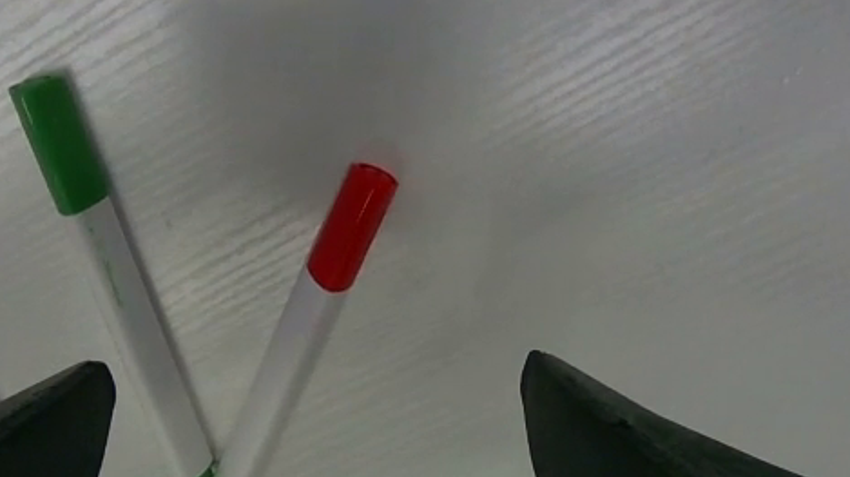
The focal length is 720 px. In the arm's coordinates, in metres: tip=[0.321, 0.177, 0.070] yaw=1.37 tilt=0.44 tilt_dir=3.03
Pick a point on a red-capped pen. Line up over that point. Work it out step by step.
Red-capped pen: at (298, 330)
Spot straight below the gripper: (326, 295)
Offset right in the image ≈ -0.008 m
Offset up in the image ≈ -0.012 m
Image right, in the arm's axes = (cos(yaw), sin(yaw)) = (cos(1.37), sin(1.37)) = (0.199, 0.980)
Image up, in the arm's axes = (-sin(yaw), cos(yaw)) = (-0.980, 0.199)
Move = offset right * image right + offset up * image up = -0.008 * (0.199, 0.980) + (-0.012) * (-0.980, 0.199) = (0.010, -0.010) m
Target = tip + move = (0.321, 0.177) + (0.010, -0.010) = (0.331, 0.167) m
Distance to move = sqrt(0.010^2 + (-0.010)^2) = 0.014 m
Lined up to begin with (within 0.02 m)? 0.014 < 0.02, so yes
